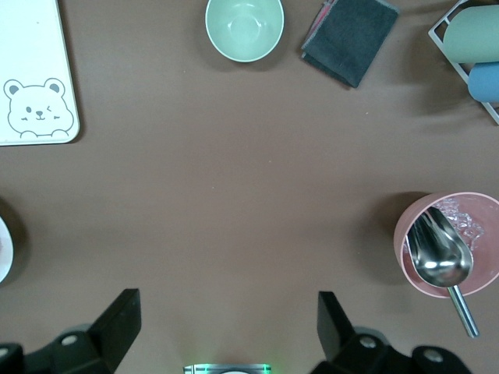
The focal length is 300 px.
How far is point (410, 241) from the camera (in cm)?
54.3
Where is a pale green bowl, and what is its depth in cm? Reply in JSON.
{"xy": [245, 29], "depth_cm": 49.6}
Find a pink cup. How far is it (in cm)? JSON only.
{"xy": [479, 206], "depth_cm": 52.9}
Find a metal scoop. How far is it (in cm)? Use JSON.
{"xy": [442, 257], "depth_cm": 53.2}
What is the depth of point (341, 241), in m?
0.601
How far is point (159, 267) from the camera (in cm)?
60.9
